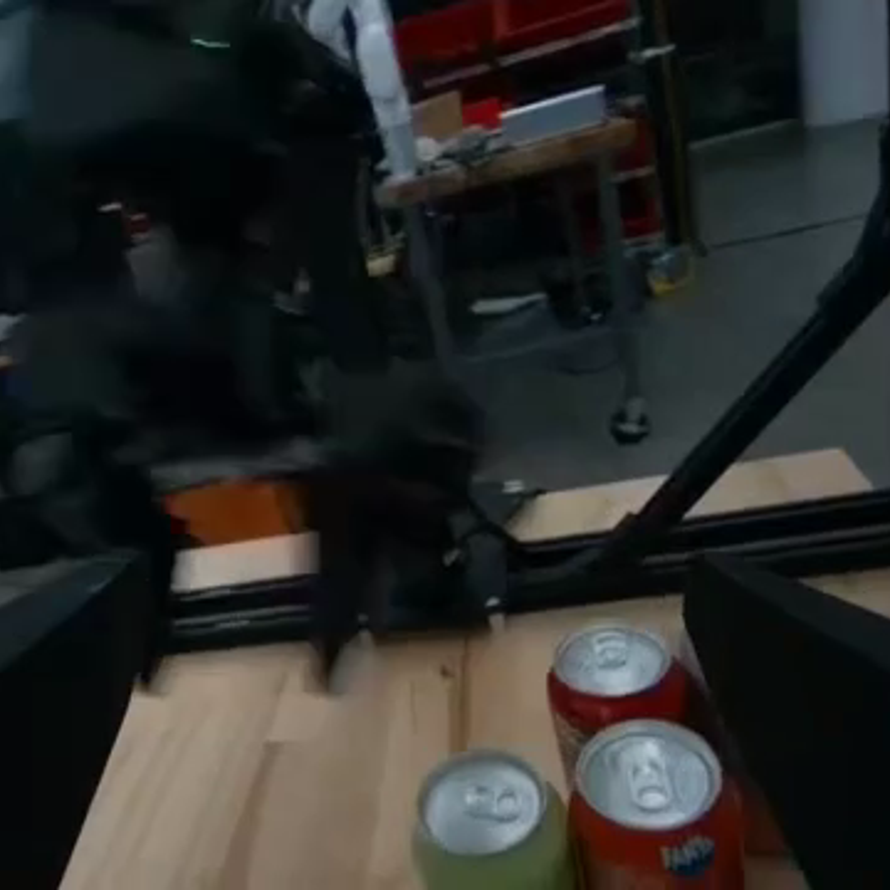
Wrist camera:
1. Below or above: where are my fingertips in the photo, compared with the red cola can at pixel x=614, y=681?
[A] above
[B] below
A
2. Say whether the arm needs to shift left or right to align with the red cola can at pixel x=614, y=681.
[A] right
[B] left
A
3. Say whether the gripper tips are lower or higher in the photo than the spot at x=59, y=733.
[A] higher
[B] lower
A
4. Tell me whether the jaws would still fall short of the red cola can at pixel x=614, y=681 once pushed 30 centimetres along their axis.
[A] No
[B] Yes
A
